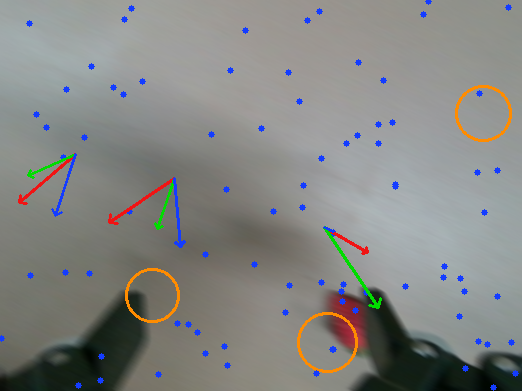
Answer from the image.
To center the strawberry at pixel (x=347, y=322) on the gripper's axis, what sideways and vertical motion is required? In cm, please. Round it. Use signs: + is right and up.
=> 5, -5
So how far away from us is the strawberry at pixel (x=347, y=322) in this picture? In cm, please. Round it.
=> 23
